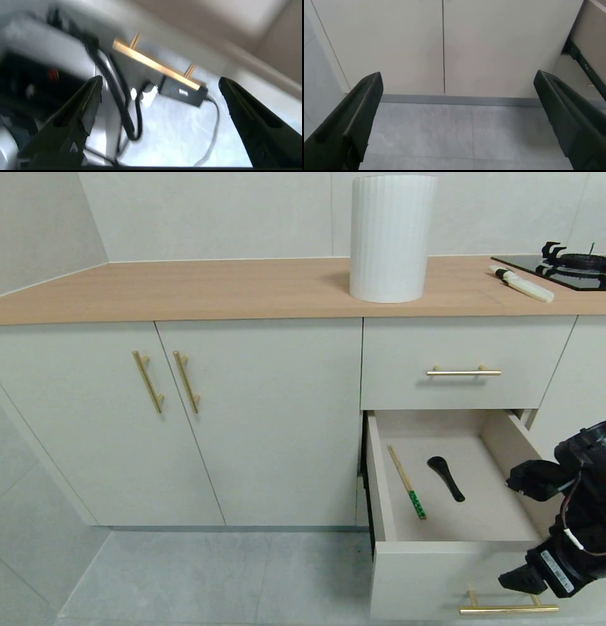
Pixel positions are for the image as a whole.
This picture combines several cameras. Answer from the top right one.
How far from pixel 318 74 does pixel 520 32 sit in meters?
0.74

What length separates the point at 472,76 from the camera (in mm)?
843

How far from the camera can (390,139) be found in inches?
34.75

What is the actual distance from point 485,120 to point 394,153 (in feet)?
1.40

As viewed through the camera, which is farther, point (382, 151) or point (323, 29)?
point (382, 151)

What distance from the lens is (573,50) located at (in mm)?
706

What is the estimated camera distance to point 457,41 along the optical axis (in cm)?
73.2

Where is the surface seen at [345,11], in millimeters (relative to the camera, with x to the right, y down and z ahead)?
(-356, -238, 655)

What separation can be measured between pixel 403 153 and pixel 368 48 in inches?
17.29

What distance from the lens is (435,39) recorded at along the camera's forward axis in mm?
730

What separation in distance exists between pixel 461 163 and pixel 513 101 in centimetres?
39.7

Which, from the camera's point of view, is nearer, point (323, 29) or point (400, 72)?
point (323, 29)

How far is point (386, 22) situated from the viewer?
0.68m

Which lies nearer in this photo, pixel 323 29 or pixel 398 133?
pixel 323 29

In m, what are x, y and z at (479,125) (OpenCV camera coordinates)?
(0.111, 0.183, 0.947)

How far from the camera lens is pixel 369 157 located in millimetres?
812

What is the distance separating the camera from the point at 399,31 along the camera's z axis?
706 mm
